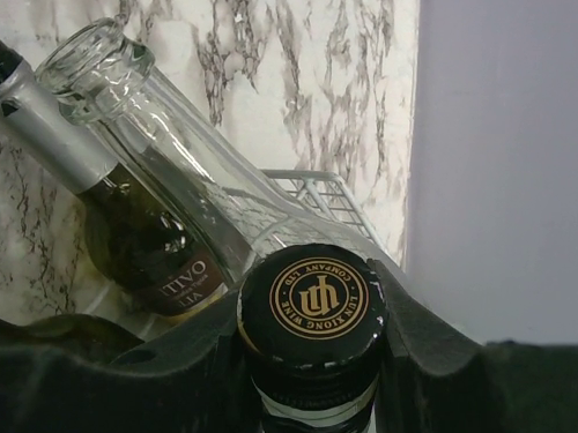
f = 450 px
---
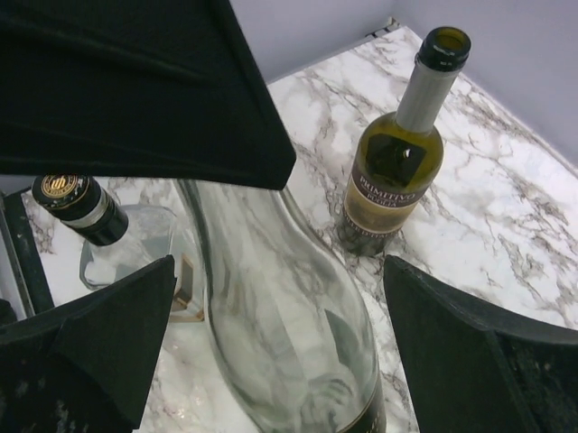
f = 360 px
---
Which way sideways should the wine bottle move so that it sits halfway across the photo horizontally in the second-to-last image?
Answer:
right
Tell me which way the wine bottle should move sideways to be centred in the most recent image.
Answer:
left
